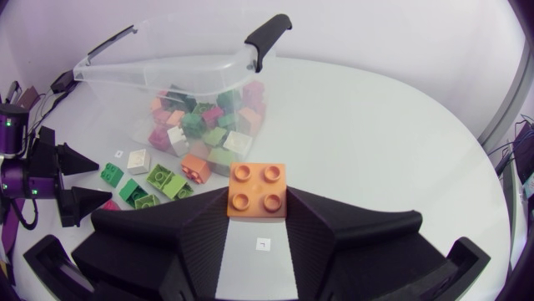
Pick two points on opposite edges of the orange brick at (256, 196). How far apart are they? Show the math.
Physical size ~ 2.8 cm
Opposite edges: (256, 163), (256, 217)
Size in pixels = 217 - 163 = 54 px
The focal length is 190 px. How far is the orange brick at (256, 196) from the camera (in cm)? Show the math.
Distance = focal length * physical size / size in pixels = 190 * 2.8 / 54 = 9.9 cm
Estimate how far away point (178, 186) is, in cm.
21.4
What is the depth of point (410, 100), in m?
0.378
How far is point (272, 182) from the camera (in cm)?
9.6
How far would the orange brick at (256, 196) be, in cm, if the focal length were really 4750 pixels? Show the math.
Distance = focal length * physical size / size in pixels = 4750 * 2.8 / 54 = 246.3 cm
